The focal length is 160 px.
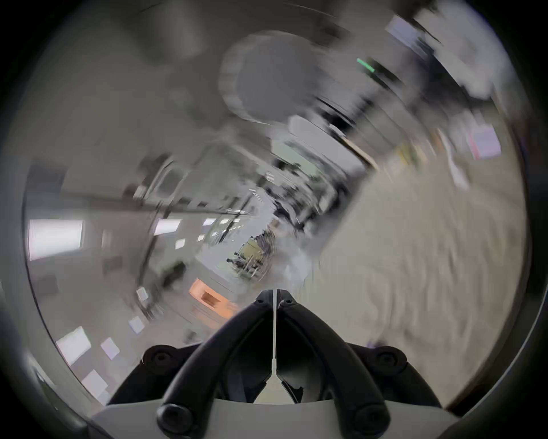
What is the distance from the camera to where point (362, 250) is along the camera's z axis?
732mm

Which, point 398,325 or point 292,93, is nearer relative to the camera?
point 398,325

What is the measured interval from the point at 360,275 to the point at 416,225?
32.1cm

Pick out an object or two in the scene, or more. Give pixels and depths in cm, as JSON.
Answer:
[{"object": "sheet", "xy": [415, 253], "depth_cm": 40.1}]

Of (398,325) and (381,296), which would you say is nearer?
(398,325)

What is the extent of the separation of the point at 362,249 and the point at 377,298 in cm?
32.6

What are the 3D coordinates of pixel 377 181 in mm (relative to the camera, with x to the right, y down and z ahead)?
(732, -276, 988)

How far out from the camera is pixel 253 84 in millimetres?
954

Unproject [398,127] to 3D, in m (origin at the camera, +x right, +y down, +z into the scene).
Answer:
(0.806, -0.599, 0.742)

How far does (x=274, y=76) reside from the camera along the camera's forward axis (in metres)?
0.926

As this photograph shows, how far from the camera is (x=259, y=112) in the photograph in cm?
117.9

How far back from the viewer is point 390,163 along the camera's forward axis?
2.995ft

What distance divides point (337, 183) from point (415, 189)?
2507 millimetres

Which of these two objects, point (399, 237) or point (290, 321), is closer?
point (290, 321)

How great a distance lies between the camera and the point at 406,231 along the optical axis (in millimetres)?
496

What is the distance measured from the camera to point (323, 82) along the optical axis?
100.9 cm

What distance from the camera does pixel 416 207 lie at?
0.500m

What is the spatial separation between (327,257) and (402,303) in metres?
0.765
